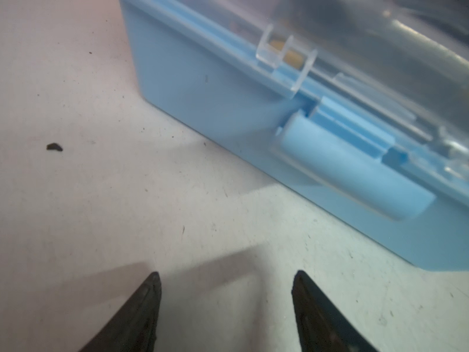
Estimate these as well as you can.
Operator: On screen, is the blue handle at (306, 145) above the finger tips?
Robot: Yes.
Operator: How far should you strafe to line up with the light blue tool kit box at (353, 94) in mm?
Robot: 49 mm to the right.
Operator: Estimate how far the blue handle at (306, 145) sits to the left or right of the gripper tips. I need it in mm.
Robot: 27 mm to the right.
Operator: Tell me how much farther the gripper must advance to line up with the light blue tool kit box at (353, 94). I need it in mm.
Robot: 16 mm.
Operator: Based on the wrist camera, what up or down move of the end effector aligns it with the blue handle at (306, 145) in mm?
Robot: 67 mm up.
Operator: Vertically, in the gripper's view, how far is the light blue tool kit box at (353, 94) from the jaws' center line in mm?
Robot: 79 mm up.
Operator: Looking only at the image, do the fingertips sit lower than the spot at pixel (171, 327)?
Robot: No.
